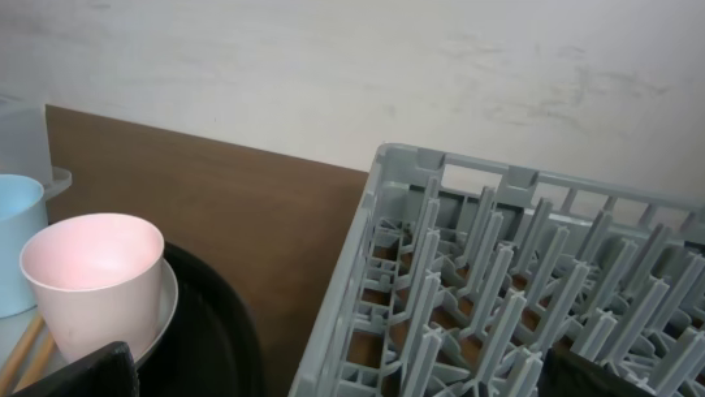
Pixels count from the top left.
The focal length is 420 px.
Measured sideways from the fingers, the position of the small pink cup is 164 millimeters left.
Depth-wise, along the approach, the small pink cup lies in front of the fingers by 166 millimeters.
